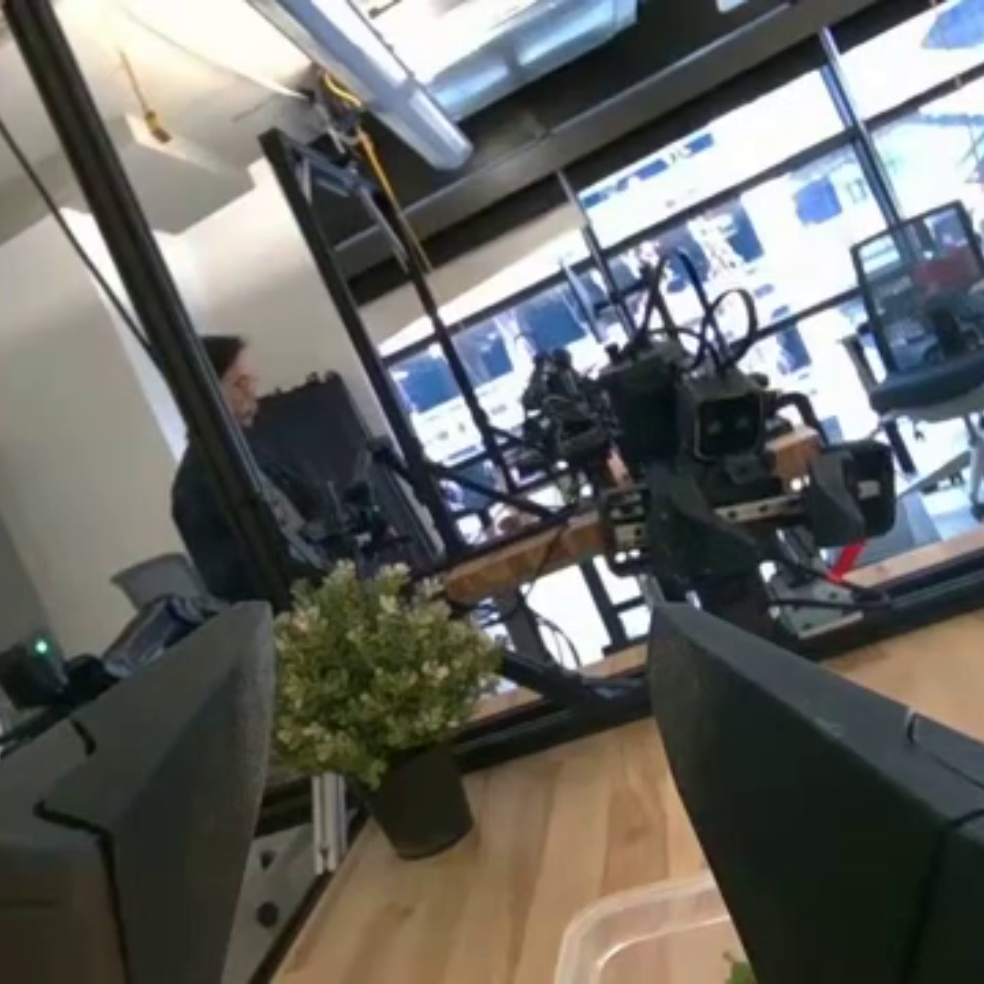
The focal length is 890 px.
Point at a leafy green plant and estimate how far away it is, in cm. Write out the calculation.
Position in the image: (389, 665)
Edge pixels: (310, 772), (423, 585)
Size in the image = √((423 - 310)² + (772 - 585)²) = 218 px
Real size ≈ 15.8 cm
Depth = focal length × real size / size in the image = 890 × 15.8 / 218 = 64.5 cm
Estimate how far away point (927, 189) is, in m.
4.03
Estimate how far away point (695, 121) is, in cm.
418.6
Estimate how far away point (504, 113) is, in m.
4.34
